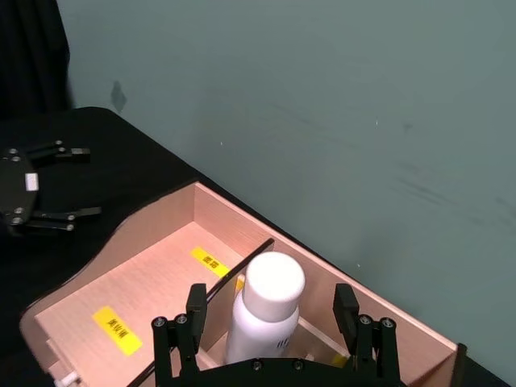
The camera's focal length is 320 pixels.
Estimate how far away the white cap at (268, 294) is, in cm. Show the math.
True size ≈ 4.0 cm
Edge pixels: (260, 318), (284, 254)
Size in pixels = √((284 - 260)² + (318 - 254)²) = 68 px
Distance from the camera = focal length · true size / size in pixels = 320 · 4.0 / 68 = 18.8 cm
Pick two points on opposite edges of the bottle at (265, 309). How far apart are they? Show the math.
True size ≈ 4.2 cm
Edge pixels: (233, 304), (298, 316)
Size in pixels = √((298 - 233)² + (316 - 304)²) = 66 px
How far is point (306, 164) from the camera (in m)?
0.444
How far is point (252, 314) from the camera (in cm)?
19.0
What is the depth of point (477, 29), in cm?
27.0
